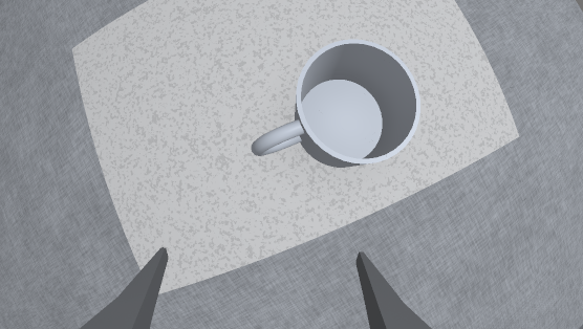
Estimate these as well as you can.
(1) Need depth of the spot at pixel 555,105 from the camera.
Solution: 0.258 m
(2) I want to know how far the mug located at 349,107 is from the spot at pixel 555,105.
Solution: 0.268 m
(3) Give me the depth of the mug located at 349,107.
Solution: 0.252 m
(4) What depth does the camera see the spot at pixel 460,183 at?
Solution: 0.254 m
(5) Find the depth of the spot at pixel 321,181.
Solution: 0.254 m
